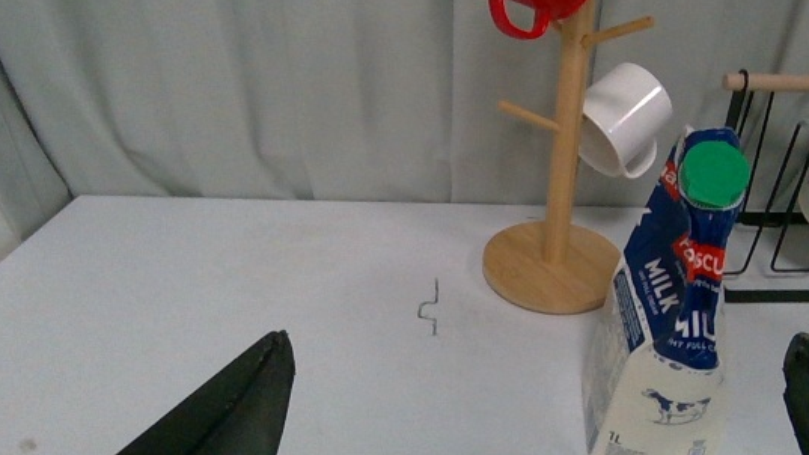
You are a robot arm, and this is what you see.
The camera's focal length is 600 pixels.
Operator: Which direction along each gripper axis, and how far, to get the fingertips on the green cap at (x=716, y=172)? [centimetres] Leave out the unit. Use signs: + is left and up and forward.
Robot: -10.3, -5.3, 17.1
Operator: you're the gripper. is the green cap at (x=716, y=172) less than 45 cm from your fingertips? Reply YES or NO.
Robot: YES
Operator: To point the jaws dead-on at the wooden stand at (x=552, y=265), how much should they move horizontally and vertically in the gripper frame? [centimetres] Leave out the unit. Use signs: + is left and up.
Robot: -6.0, -23.4
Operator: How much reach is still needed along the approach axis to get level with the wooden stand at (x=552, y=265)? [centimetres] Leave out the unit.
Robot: 35.4
